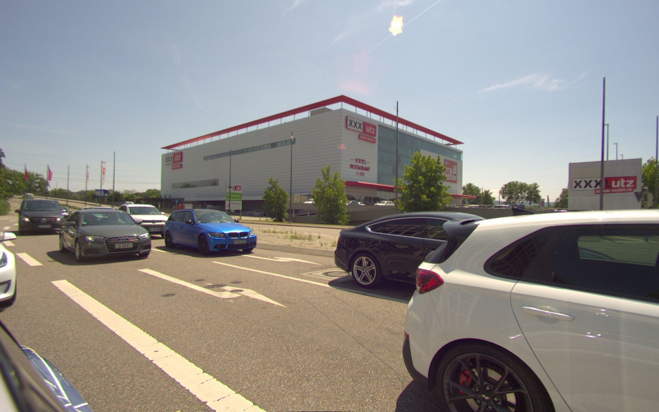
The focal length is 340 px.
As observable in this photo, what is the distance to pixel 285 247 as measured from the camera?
1185 centimetres

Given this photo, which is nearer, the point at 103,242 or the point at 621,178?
the point at 103,242

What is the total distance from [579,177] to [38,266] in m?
37.4

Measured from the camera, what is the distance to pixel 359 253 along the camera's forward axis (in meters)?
6.28

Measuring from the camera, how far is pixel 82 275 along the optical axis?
735cm

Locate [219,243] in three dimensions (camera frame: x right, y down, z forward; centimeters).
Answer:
(-325, 116, 1058)

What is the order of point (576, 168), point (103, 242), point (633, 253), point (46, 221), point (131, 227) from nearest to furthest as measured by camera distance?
1. point (633, 253)
2. point (103, 242)
3. point (131, 227)
4. point (46, 221)
5. point (576, 168)

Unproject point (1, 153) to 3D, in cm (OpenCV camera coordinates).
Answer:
(-5602, -865, 5939)

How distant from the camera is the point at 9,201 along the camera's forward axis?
62.2 m

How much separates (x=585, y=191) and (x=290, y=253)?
30.9m

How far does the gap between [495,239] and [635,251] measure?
0.67 metres

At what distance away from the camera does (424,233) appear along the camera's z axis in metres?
2.59

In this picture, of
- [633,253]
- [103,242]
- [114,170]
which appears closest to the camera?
[633,253]

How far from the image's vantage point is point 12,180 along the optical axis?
74894 millimetres

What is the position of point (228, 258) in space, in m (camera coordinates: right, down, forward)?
(-2.80, 1.52, 9.94)

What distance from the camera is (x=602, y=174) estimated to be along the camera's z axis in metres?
29.4

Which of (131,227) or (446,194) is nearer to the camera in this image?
(131,227)

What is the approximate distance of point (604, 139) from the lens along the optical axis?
2505cm

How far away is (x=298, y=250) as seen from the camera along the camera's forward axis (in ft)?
37.2

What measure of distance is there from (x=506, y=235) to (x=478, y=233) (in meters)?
0.17

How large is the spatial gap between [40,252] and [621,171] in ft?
126

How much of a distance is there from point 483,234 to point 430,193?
33886mm

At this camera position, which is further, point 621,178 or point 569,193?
point 569,193
